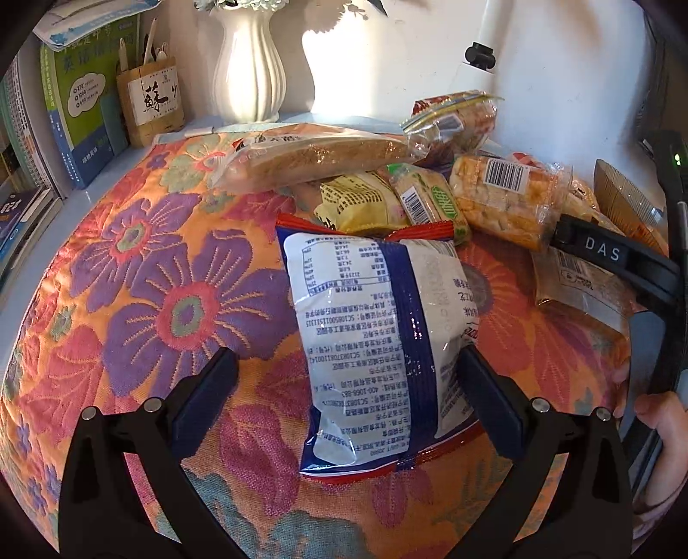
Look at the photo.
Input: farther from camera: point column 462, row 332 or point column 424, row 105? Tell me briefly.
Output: Point column 424, row 105 is deeper.
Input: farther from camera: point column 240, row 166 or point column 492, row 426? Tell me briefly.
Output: Point column 240, row 166 is deeper.
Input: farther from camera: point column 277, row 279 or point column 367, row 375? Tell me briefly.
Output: Point column 277, row 279 is deeper.
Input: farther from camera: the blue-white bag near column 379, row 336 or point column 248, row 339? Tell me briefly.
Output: Point column 248, row 339 is deeper.
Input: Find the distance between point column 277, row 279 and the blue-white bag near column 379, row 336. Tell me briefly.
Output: Estimated: 7.4 cm.
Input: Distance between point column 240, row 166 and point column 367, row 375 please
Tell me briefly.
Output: roughly 12.8 cm
